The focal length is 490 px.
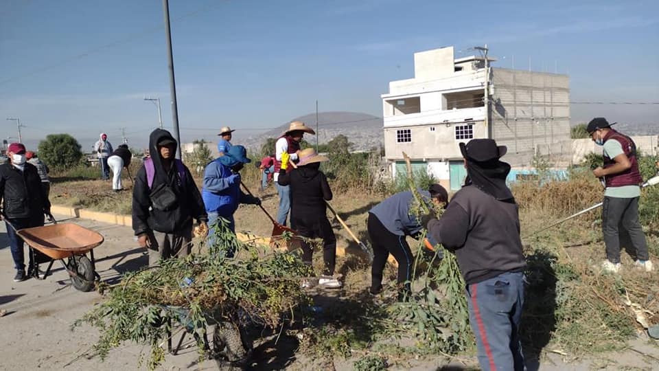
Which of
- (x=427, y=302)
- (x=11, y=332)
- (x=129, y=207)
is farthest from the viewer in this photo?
(x=129, y=207)

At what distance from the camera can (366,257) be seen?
6.41 metres

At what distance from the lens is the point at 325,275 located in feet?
18.6

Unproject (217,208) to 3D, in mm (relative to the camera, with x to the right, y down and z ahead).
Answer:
(-1228, 252, 5371)

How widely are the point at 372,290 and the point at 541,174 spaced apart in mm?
5408

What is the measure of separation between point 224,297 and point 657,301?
3.59 meters

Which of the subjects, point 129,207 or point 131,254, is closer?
point 131,254

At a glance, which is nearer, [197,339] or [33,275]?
[197,339]

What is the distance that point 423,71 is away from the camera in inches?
2279

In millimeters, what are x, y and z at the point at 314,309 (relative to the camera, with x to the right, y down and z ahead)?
(-129, 1085, 4297)

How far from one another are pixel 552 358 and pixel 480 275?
4.56 feet

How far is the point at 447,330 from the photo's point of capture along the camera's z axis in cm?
402

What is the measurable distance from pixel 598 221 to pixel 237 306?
5702mm

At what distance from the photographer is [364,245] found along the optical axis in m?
6.10

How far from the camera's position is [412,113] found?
6019 cm

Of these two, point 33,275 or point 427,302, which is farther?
point 33,275

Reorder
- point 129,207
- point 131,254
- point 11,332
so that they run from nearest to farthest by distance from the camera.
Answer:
point 11,332 < point 131,254 < point 129,207

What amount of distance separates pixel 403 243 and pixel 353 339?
1.09m

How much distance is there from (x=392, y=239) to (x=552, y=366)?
171cm

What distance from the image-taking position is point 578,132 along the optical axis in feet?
187

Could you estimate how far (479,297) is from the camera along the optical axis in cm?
294

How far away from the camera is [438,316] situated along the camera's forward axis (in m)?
3.86

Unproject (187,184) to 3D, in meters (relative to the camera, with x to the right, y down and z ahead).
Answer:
(-1.41, -0.01, 4.89)
